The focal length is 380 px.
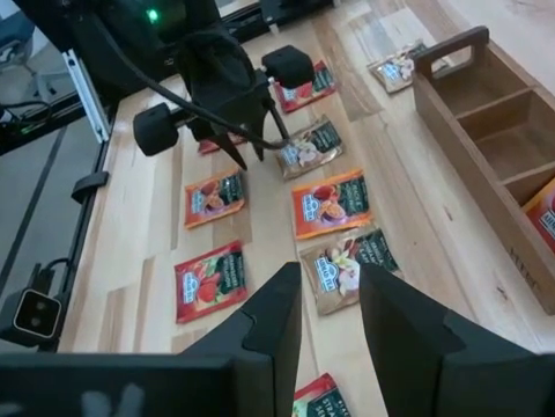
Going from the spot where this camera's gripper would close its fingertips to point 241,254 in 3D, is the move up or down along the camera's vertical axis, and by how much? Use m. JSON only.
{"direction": "down", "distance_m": 0.026}

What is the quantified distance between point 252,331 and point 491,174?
0.856 feet

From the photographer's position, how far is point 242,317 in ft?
0.235

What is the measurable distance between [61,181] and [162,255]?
7.623 feet

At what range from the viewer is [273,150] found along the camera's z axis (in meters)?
0.430

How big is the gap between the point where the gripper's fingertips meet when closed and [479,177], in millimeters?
226

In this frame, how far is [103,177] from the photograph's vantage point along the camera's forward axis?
0.550 metres

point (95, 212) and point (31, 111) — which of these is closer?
point (95, 212)

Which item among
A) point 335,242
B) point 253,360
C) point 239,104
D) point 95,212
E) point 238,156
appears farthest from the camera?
point 95,212

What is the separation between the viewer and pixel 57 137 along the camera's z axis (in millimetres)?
2781

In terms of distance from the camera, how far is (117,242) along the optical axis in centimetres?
46.3

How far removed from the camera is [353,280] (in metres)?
0.310

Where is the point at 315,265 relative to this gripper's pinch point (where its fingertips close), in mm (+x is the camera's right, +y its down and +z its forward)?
(18, 32, 225)

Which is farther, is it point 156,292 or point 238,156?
point 238,156

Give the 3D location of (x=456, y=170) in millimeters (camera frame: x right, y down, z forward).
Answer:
(163, -34, 335)

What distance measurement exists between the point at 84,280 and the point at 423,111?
1.377 feet

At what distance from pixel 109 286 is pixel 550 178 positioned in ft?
1.413

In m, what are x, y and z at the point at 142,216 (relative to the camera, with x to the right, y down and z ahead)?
(-0.167, 0.009, 0.474)

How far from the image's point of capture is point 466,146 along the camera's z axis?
0.947ft

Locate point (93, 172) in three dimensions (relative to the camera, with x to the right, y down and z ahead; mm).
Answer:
(-280, -55, 584)

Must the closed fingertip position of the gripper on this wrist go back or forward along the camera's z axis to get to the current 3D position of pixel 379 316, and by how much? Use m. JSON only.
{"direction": "back", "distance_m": 0.023}

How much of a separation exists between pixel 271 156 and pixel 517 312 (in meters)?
0.292

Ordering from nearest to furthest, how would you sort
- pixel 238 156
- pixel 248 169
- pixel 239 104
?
pixel 239 104 < pixel 238 156 < pixel 248 169

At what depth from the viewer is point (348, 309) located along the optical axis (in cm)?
30.1

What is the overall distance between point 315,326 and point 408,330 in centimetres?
24.6

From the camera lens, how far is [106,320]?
0.398 meters

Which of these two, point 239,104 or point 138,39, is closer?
point 138,39
